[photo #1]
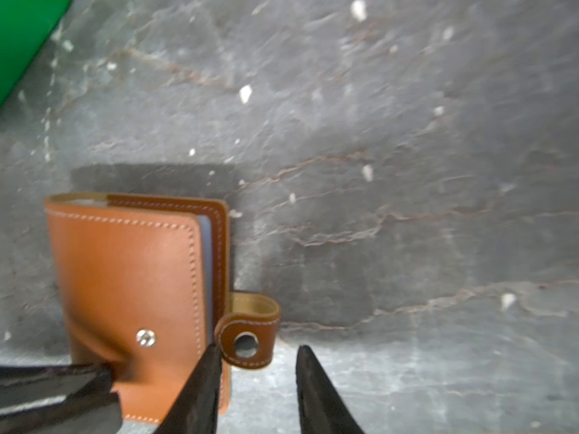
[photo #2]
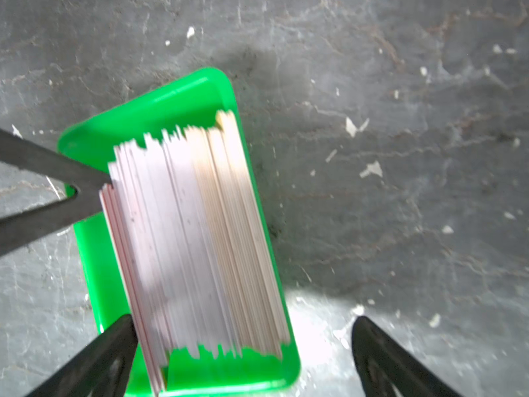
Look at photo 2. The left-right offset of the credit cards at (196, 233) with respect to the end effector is 0.8 inches left.
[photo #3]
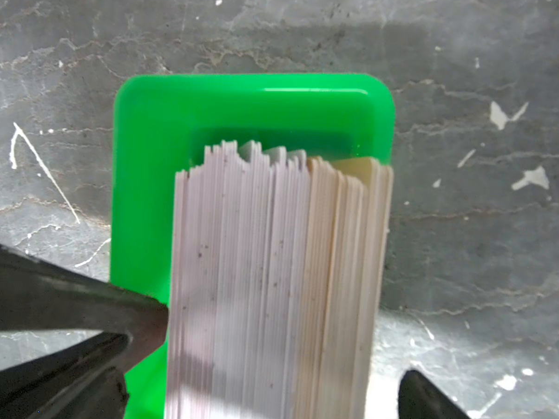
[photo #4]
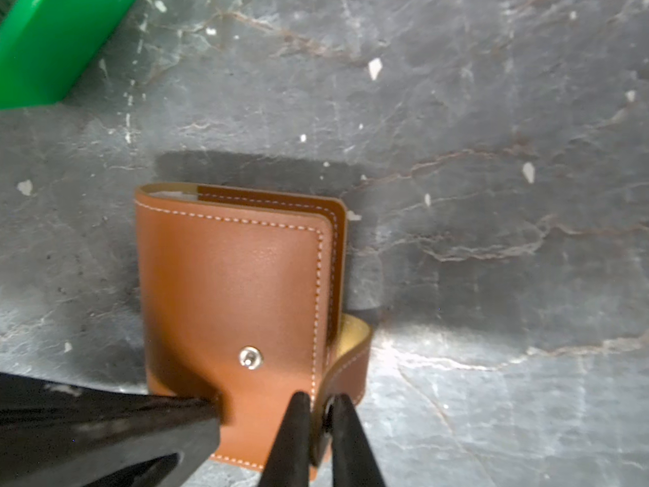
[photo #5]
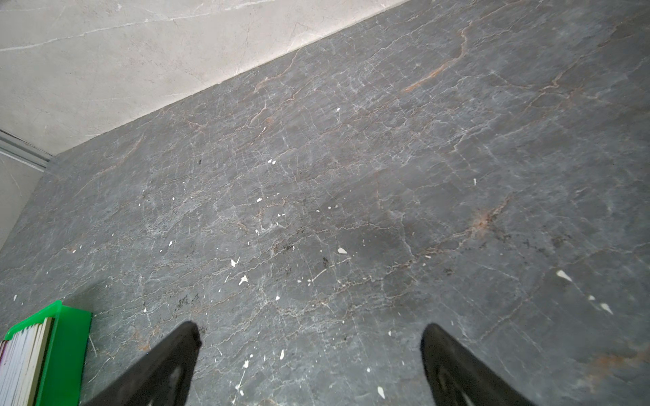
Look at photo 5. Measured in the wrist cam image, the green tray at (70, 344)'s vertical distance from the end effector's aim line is 6.8 inches down.
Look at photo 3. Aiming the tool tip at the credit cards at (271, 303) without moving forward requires 0.1 inches right and 0.9 inches up.
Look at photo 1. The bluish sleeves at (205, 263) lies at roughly 3.7 inches from the camera.
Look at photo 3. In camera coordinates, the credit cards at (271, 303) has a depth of 3.6 inches.
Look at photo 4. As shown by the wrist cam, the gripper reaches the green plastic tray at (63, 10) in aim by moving up.
